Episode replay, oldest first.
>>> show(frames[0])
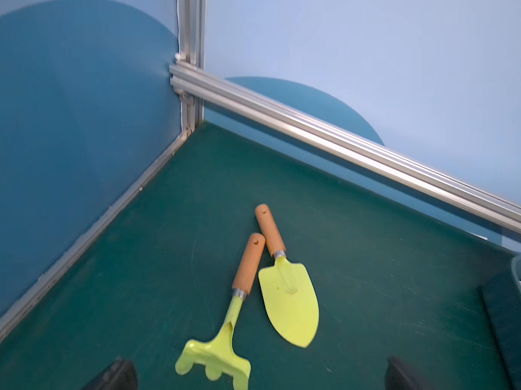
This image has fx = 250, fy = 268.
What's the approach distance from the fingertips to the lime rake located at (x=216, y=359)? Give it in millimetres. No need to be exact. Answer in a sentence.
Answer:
The remaining forward travel before the fingers are even with the lime rake located at (x=216, y=359) is 104 mm.
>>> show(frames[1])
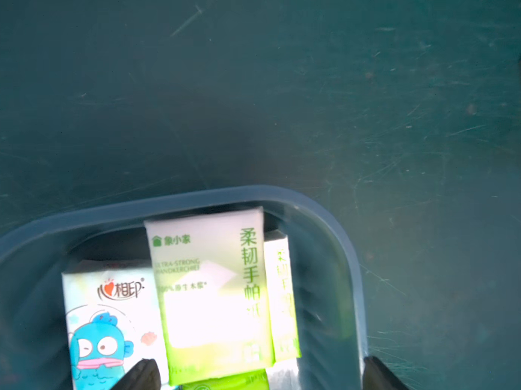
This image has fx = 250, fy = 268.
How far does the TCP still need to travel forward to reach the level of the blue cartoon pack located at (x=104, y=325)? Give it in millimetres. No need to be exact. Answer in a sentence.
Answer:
To be level with the blue cartoon pack located at (x=104, y=325), the gripper must still advance 33 mm.
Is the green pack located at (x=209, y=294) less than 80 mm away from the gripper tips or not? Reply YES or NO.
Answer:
YES
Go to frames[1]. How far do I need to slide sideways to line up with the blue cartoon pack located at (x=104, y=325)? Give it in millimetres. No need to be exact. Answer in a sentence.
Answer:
The lateral shift required before the jaws line up with the blue cartoon pack located at (x=104, y=325) is 83 mm left.
